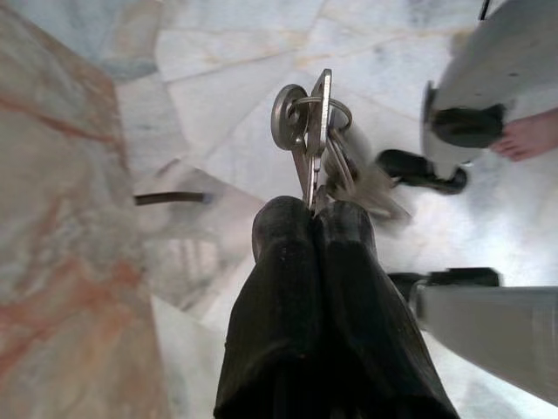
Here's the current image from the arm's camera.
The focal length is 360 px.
Query: Which of these is closer to the viewer: the spot at <325, 35> or the spot at <114, 356>?
Result: spot at <114, 356>
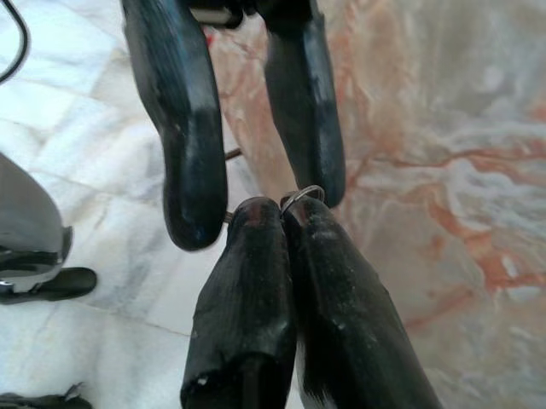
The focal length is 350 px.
Query: Which of these is closer to the viewer: the spot at <322, 115> or the spot at <88, 219>?
Result: spot at <322, 115>
